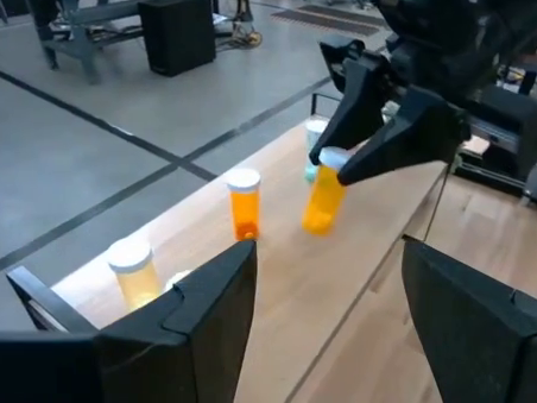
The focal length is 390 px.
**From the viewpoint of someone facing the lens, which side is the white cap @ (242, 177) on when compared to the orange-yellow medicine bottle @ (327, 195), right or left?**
Right

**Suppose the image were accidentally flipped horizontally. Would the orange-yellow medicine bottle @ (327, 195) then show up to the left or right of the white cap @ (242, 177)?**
Left

